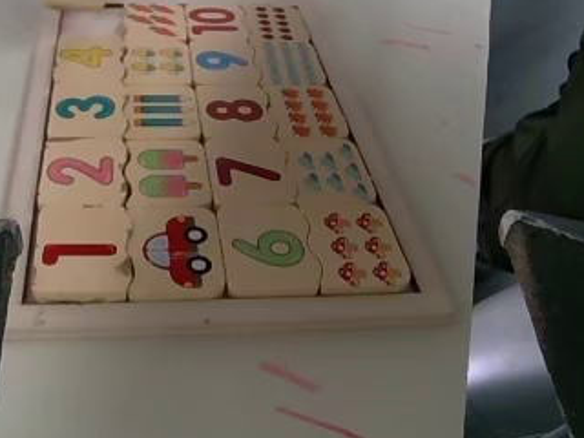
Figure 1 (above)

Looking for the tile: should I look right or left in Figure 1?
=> Left
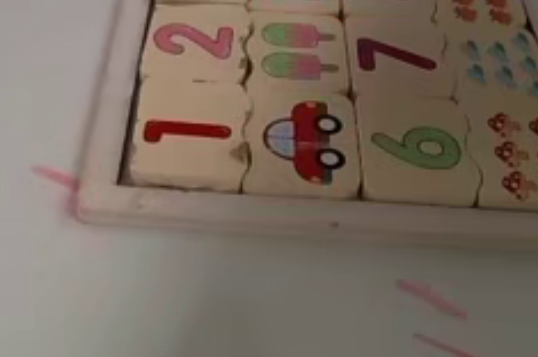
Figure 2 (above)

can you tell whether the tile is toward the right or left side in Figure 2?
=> Left
